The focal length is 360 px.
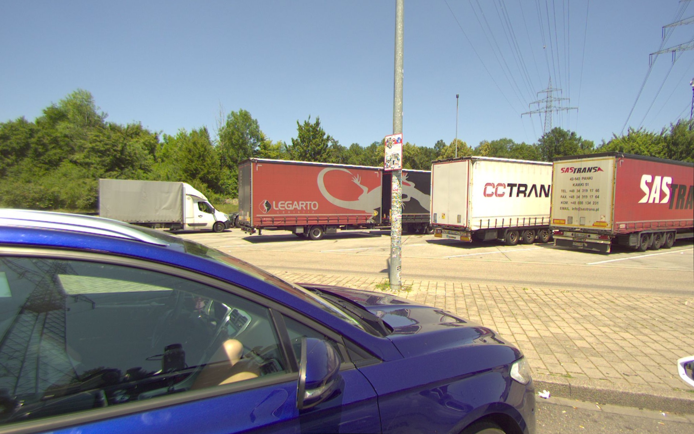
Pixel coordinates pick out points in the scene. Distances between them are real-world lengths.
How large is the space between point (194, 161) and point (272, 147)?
389 inches

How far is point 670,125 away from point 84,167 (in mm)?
58472

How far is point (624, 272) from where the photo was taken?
32.4ft

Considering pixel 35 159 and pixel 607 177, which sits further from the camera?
pixel 35 159

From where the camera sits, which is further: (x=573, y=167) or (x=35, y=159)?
(x=35, y=159)

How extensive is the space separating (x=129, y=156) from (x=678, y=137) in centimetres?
5593

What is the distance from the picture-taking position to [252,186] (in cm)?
1733

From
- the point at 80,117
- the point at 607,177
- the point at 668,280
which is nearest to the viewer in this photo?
the point at 668,280

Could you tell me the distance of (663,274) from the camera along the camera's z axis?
952cm

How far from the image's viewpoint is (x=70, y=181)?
28.8 m

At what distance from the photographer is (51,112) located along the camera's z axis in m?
43.0

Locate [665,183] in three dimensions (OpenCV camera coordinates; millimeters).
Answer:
(14875, -1640, 16753)

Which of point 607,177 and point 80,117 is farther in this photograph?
point 80,117

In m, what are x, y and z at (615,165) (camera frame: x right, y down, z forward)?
(10.65, -2.09, 14.29)

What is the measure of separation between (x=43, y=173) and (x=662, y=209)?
49.9 m

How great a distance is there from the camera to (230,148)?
132ft

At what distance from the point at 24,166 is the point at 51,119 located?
10907 millimetres

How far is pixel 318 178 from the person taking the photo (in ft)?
62.5

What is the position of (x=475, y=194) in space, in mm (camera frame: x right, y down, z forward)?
(5686, -1075, 16055)

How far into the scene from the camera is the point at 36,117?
41976 mm

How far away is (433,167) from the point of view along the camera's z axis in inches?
691

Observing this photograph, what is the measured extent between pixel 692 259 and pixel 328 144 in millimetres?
39155

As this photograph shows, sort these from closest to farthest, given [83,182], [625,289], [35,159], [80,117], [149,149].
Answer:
[625,289] < [83,182] < [35,159] < [80,117] < [149,149]
